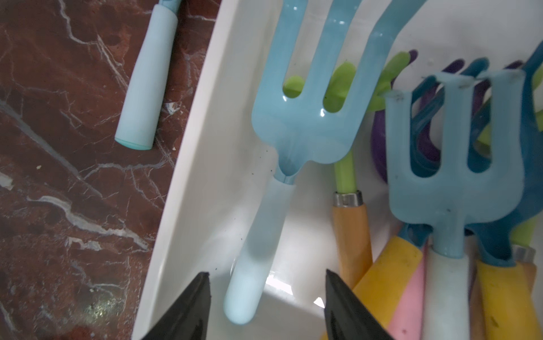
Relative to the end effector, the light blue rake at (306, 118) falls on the right.
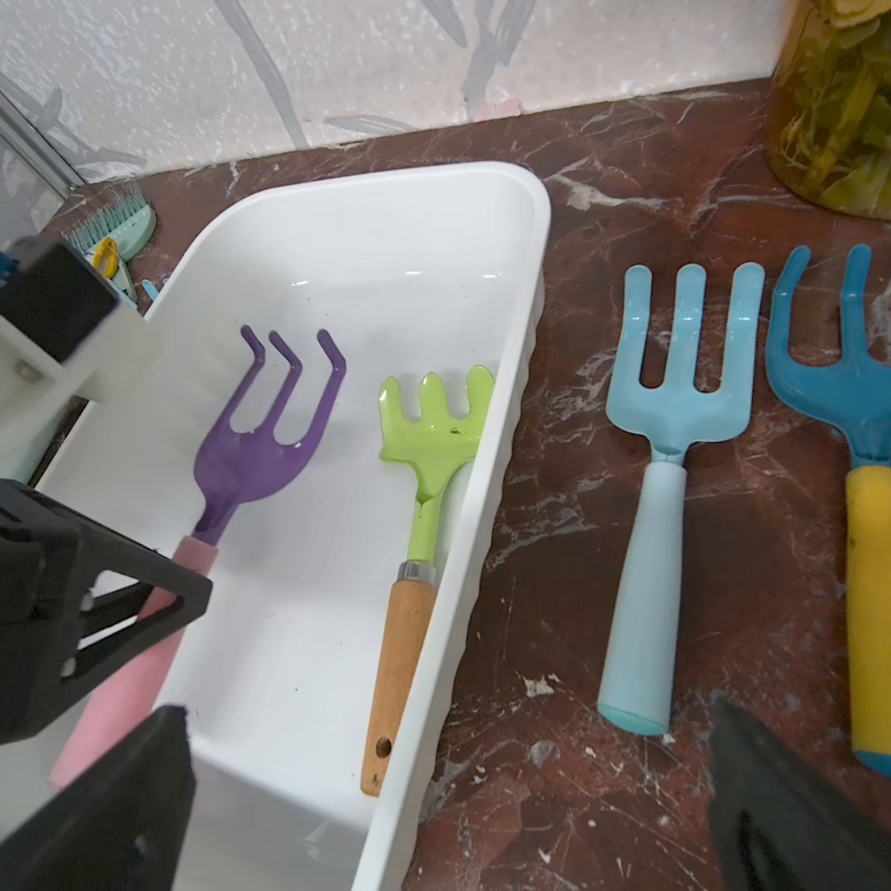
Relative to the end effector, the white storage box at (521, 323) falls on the right.
